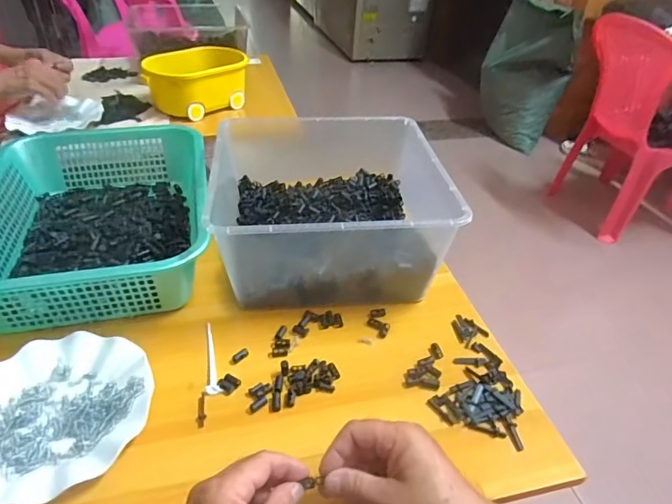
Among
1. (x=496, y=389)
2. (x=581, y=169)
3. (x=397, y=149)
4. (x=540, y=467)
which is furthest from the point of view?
(x=581, y=169)

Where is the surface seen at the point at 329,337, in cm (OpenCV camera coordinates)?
(-0.8, 10.1, 57.2)

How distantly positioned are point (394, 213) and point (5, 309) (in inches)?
20.20

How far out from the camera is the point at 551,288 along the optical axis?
1.80 m

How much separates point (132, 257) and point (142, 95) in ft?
2.32

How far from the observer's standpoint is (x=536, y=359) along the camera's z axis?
6.279 ft

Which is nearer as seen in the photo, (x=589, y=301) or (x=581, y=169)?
(x=589, y=301)

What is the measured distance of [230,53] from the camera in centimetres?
109.1

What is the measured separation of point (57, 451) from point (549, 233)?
1668mm

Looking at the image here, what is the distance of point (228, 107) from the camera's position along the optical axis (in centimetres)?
109.5

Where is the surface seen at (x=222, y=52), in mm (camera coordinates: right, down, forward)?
(-258, -455, 1085)

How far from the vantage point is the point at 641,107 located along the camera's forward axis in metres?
1.43

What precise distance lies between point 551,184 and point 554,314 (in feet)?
1.61

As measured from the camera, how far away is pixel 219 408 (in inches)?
19.29

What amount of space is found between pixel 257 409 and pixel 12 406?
24.3 centimetres

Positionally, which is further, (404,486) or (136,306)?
(136,306)

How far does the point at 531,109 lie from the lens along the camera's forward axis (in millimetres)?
2055

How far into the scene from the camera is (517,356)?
1.95 m

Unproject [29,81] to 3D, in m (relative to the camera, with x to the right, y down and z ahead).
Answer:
(-0.614, -0.342, 0.946)

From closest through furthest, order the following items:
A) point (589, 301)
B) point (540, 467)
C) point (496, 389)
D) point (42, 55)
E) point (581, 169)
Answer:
1. point (540, 467)
2. point (496, 389)
3. point (42, 55)
4. point (589, 301)
5. point (581, 169)

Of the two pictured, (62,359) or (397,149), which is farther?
(397,149)

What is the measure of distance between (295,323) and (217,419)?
0.494 ft

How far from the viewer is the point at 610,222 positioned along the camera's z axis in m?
1.62
